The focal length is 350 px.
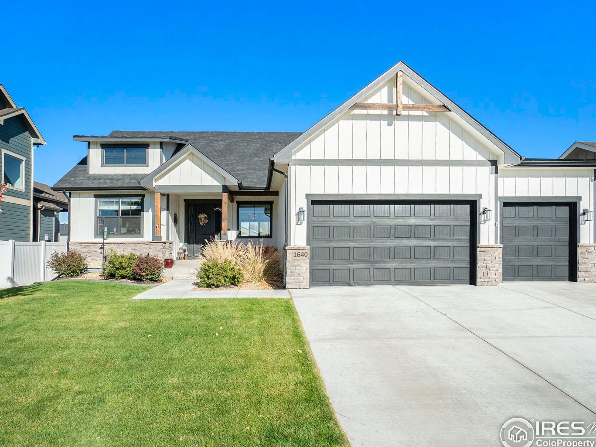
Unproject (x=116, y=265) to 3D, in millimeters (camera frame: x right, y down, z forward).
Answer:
(-5791, 1336, 10891)

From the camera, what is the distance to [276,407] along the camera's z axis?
3.22 m

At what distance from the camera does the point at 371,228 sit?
31.8 ft

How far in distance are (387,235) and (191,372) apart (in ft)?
23.1

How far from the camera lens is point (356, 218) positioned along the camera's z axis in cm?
967

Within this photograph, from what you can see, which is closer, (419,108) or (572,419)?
(572,419)

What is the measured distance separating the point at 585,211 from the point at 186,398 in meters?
12.0

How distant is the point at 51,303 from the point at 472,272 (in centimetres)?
1059

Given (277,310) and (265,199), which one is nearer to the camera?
(277,310)

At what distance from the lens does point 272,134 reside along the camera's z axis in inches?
781

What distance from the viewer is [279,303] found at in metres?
7.47

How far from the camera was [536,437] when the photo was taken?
2925 millimetres

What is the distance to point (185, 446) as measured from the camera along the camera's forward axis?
264cm

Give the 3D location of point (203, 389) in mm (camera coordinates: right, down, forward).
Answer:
(-982, 1728, 3544)

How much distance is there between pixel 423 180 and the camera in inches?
383

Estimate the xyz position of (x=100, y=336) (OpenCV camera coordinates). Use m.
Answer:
(-3.04, 1.74, 5.22)

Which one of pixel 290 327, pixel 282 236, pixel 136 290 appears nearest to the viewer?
pixel 290 327

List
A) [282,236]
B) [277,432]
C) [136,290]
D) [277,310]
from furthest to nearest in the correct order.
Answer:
[282,236], [136,290], [277,310], [277,432]

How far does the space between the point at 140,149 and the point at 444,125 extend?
12573mm

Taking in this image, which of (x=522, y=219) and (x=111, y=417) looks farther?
(x=522, y=219)

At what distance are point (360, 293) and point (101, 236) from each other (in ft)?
37.9

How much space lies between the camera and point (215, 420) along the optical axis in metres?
2.99

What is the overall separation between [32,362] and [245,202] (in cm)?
1191
